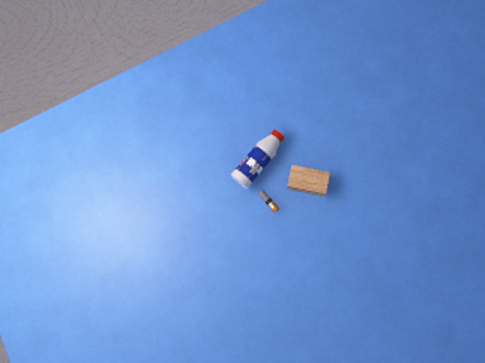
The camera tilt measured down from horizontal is 76°.
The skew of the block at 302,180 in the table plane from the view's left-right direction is 13°.
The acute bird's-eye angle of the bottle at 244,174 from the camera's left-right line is 50°.
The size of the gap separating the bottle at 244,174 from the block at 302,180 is 42mm.
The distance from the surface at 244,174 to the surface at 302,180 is 117mm.
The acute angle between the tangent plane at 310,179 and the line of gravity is 90°.
